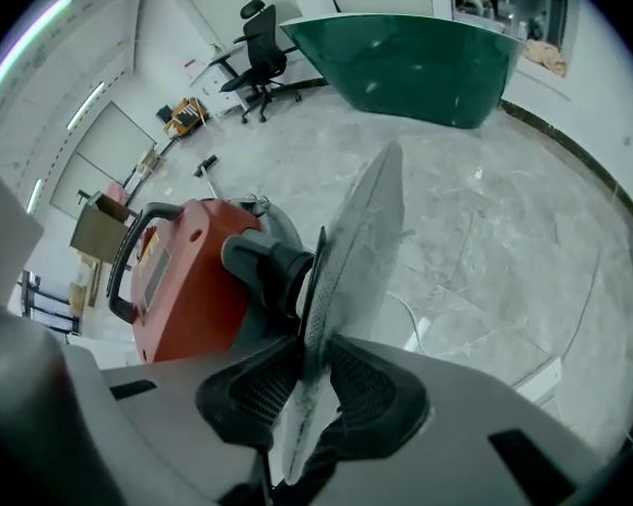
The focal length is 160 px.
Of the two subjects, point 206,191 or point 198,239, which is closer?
point 198,239

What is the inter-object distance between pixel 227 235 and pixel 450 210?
650 mm

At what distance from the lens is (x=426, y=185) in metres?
0.533

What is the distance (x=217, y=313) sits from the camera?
117 millimetres

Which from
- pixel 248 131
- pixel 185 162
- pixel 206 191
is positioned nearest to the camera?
pixel 206 191

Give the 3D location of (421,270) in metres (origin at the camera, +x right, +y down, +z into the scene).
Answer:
(0.311, 0.050, 0.443)

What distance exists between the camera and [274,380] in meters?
0.074

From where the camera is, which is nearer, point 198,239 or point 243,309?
point 198,239

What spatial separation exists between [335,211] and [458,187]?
48.6 cm

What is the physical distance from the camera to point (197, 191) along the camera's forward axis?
113.1 cm

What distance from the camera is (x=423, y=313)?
0.400 metres

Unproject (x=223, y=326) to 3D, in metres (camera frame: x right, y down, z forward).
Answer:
(-0.079, 0.062, 0.122)

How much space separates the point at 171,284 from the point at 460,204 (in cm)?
74.4

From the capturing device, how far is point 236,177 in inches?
38.16

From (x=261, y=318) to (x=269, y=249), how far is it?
67mm

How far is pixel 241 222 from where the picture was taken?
162 mm

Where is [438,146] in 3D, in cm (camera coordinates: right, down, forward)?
(55.5, -48.1, 58.0)

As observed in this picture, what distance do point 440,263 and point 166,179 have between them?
124.23 inches

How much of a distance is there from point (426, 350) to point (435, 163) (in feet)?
2.260

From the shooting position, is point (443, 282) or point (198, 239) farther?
point (443, 282)

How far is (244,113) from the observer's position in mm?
1335

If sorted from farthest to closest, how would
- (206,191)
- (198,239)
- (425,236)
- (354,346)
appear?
(206,191) > (425,236) > (198,239) > (354,346)

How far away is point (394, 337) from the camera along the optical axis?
1.320 ft
